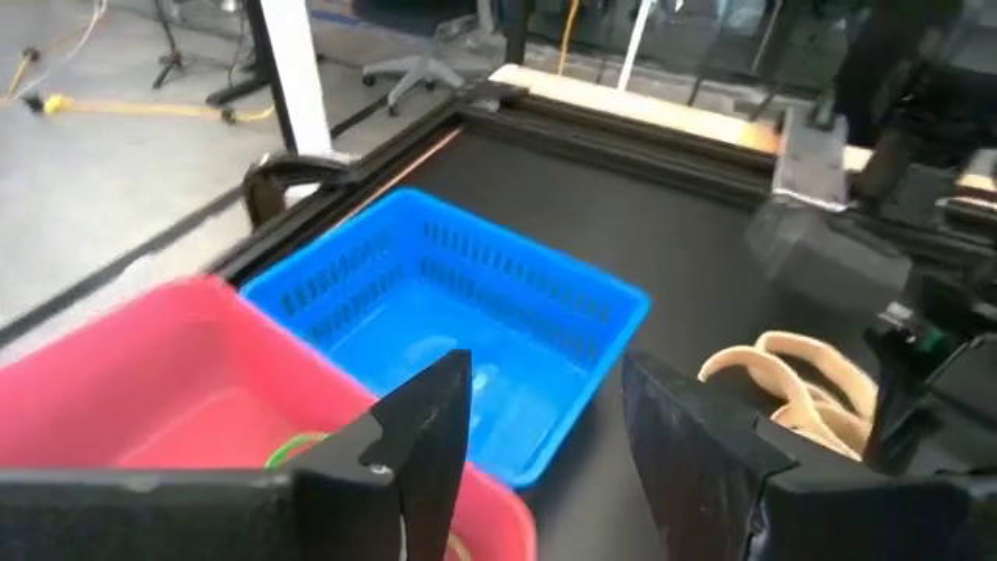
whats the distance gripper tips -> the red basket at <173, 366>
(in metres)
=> 0.193 metres.
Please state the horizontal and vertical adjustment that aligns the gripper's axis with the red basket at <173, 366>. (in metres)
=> 0.157 metres to the left, 0.054 metres down.
